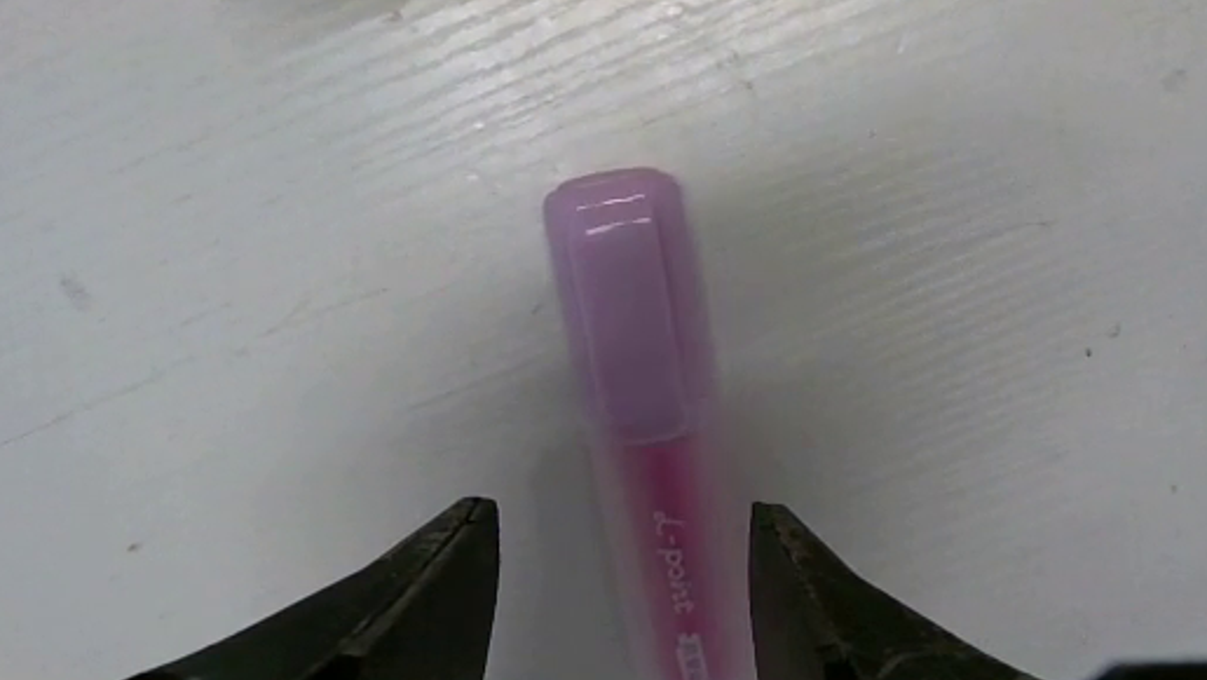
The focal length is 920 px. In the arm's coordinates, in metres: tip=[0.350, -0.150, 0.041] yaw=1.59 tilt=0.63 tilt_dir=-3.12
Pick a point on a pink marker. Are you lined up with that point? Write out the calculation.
Pink marker: pixel (636, 388)
Where the gripper would land if lowered vertically: (624, 485)
Gap right in the image ~ 0.002 m
Gap up in the image ~ 0.019 m
Image right, in the arm's axes = (cos(yaw), sin(yaw)) = (cos(1.59), sin(1.59)) = (-0.019, 1.000)
Image up, in the arm's axes = (-sin(yaw), cos(yaw)) = (-1.000, -0.019)
Move = gap right * image right + gap up * image up = 0.002 * (-0.019, 1.000) + 0.019 * (-1.000, -0.019) = (-0.019, 0.002) m
New position = tip + move = (0.350, -0.150) + (-0.019, 0.002) = (0.331, -0.148) m
Distance to move = sqrt((-0.019)**2 + 0.002**2) = 0.019 m
Lined up (within 0.02 m)? 0.019 < 0.02, so yes
